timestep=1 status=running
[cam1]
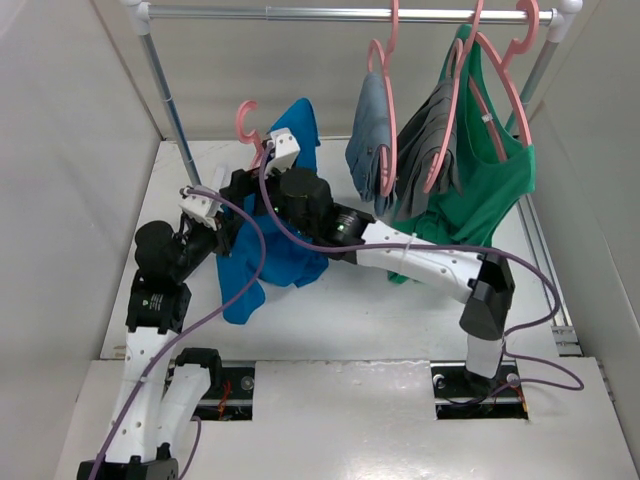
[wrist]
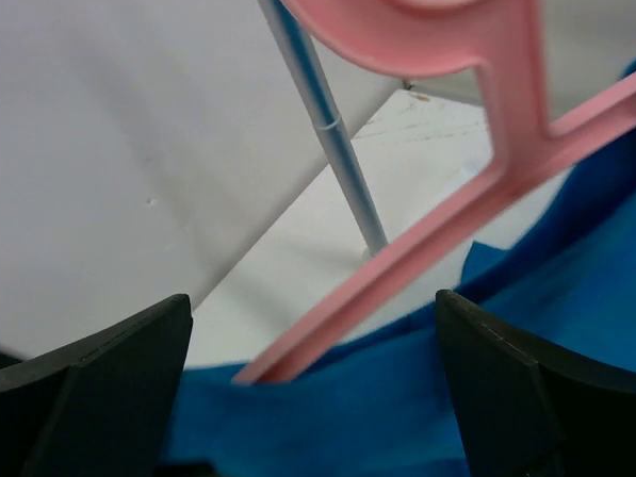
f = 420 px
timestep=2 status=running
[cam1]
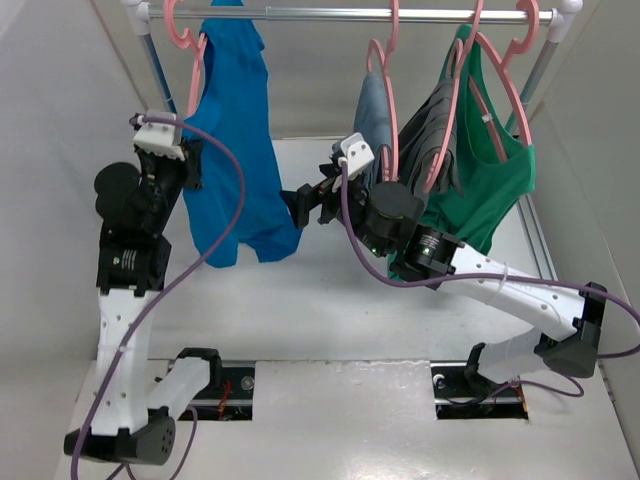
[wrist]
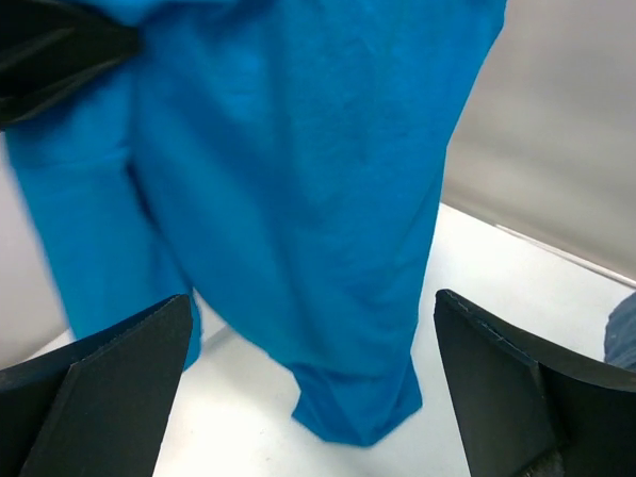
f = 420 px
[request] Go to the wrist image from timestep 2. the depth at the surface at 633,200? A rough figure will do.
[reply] 54cm.
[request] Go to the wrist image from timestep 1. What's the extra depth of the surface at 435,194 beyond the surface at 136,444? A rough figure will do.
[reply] 46cm.
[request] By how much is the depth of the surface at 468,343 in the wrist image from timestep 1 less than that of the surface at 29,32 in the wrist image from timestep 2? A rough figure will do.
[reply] 8cm.
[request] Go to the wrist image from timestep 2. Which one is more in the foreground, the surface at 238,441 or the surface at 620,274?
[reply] The surface at 238,441.
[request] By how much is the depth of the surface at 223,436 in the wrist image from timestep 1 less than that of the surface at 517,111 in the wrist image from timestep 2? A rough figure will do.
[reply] 44cm.
